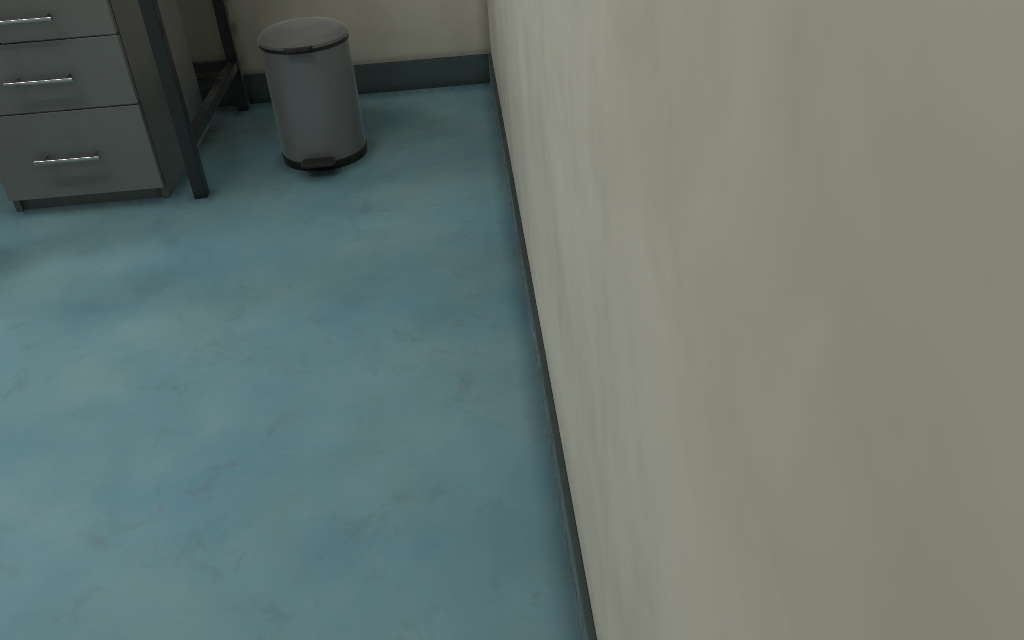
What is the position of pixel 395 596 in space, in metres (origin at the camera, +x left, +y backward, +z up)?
(0.168, -1.300, -0.399)

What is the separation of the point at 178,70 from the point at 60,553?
1.698m

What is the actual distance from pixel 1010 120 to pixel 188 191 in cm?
258.2

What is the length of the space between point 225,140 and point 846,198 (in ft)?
9.259

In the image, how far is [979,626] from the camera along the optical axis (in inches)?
7.39

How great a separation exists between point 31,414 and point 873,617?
1.788 meters

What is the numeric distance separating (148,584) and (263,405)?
1.389ft

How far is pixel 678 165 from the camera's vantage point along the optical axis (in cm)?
42.3

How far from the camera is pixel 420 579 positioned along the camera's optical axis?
4.339 ft

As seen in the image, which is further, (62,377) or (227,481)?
(62,377)

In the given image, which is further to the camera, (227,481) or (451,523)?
(227,481)

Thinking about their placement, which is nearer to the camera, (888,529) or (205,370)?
(888,529)

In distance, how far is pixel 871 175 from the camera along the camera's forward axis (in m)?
0.219

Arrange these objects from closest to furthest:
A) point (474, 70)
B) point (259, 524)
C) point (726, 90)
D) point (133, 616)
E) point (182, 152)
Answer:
point (726, 90) < point (133, 616) < point (259, 524) < point (182, 152) < point (474, 70)

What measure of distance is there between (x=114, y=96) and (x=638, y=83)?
2150mm

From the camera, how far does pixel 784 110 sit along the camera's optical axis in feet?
0.901

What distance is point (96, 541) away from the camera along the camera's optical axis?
1.428 meters

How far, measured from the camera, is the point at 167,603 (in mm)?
1316

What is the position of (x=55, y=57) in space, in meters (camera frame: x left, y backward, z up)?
(1.136, -2.240, 0.653)

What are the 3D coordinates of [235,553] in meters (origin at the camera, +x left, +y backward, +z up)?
(0.426, -1.388, -0.360)

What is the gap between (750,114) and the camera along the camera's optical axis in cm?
30.8

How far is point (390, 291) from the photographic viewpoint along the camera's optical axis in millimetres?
2004

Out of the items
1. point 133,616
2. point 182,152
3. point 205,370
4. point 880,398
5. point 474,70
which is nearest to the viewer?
point 880,398
